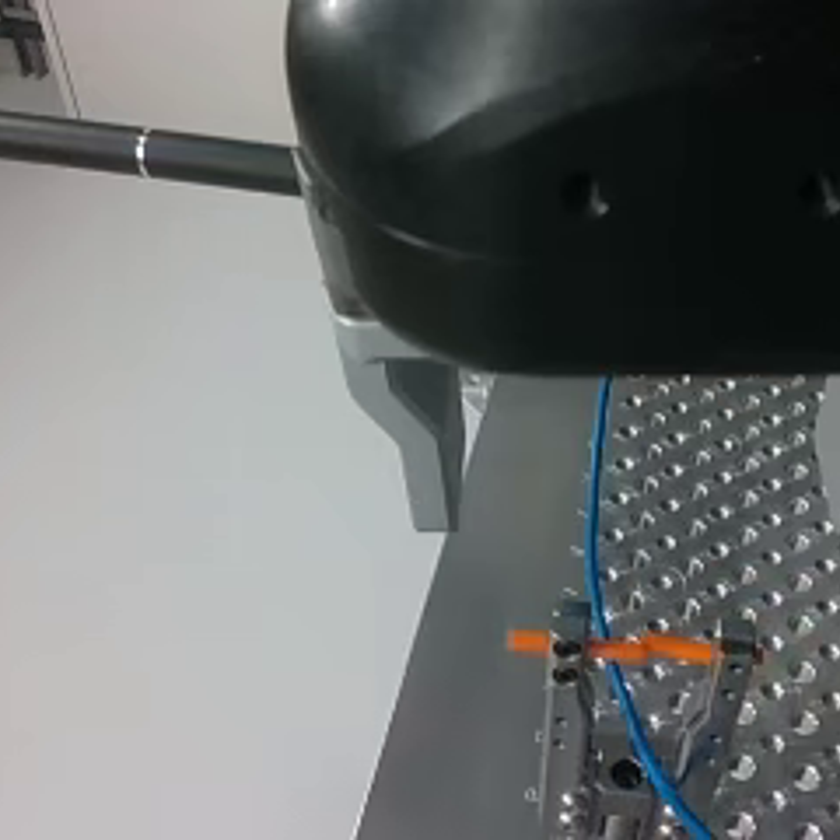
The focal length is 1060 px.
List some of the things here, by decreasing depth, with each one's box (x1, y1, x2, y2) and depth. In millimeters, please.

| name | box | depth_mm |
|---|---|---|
| black screw | [609, 756, 644, 791] | 200 |
| metal clamp fixture | [539, 602, 756, 840] | 195 |
| orange plastic rod | [508, 630, 718, 665] | 170 |

